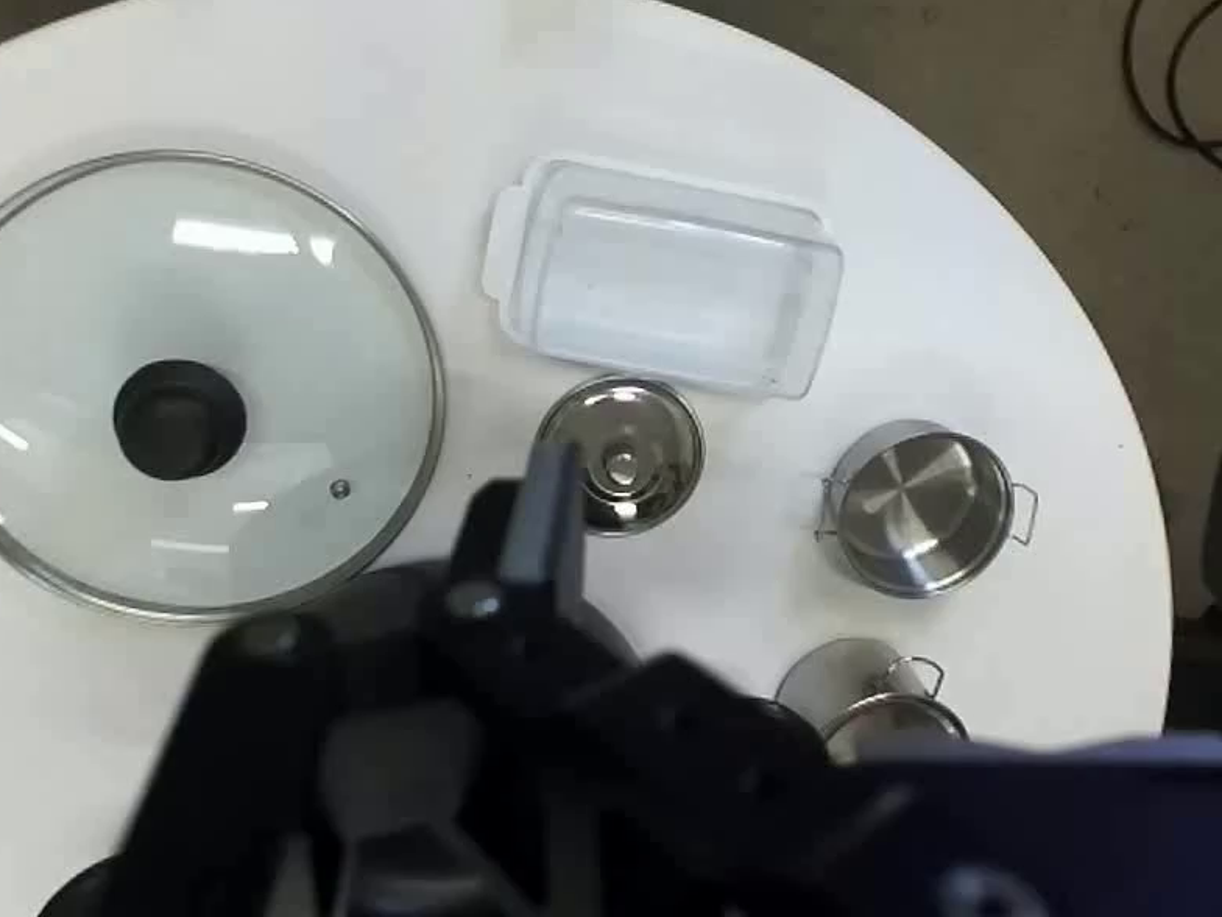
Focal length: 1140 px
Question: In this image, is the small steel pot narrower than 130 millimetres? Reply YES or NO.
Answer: YES

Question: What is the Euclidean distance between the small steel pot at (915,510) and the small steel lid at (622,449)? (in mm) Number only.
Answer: 153

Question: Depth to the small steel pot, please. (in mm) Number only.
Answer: 582

